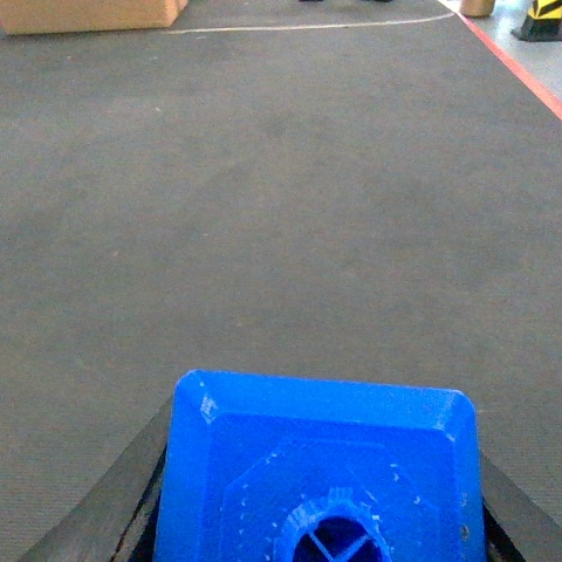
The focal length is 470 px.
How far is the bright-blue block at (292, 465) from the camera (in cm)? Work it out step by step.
Actual size ≈ 4.5 cm
Opposite edges: (164, 465), (479, 465)
Size in the image = 479 - 164 = 315 px
Distance = focal length × actual size / size in the image = 470 × 4.5 / 315 = 6.7 cm
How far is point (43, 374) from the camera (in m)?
0.40
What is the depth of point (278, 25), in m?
1.17
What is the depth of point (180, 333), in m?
0.42
